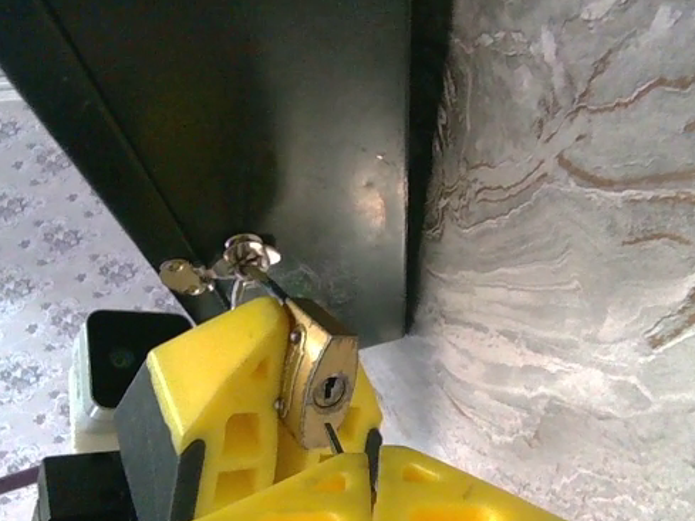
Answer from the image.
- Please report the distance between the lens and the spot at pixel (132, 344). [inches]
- The camera is 8.4 inches from the spot at pixel (132, 344).
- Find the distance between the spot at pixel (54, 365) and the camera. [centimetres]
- That's 71.8 centimetres.
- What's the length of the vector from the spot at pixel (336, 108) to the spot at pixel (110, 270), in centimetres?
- The distance is about 69.6 centimetres.
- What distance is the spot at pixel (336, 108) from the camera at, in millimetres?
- About 147 millimetres from the camera.
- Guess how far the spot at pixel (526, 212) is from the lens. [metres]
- Its depth is about 0.156 metres.
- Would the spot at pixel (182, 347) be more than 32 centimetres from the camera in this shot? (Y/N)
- N
